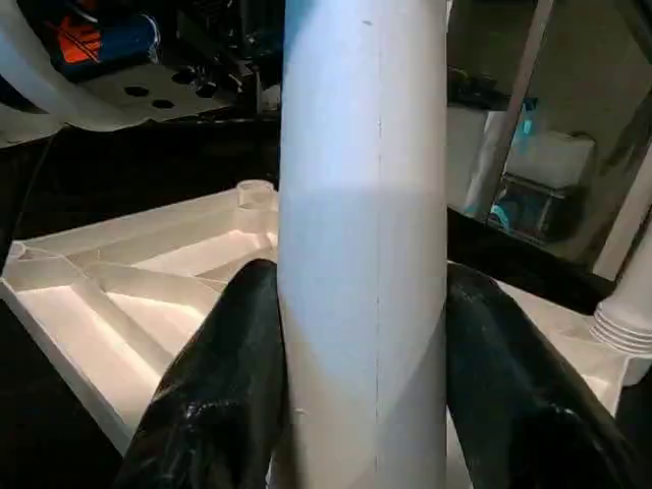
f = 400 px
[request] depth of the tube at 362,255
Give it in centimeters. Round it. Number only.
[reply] 8
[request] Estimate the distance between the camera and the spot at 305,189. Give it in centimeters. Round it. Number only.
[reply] 9
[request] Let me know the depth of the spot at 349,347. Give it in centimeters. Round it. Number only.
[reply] 8
